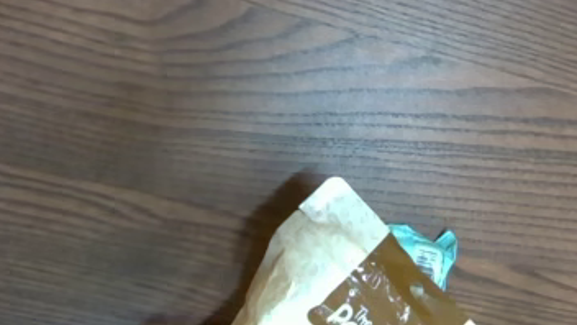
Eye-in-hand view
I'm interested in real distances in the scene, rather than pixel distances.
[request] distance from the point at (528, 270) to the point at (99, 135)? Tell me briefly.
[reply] 28.9cm
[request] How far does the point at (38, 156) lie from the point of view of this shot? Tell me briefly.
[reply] Its depth is about 31.9cm.
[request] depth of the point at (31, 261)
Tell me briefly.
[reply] I'd say 32.4cm.
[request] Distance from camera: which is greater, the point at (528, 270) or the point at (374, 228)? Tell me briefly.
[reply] That would be the point at (528, 270).
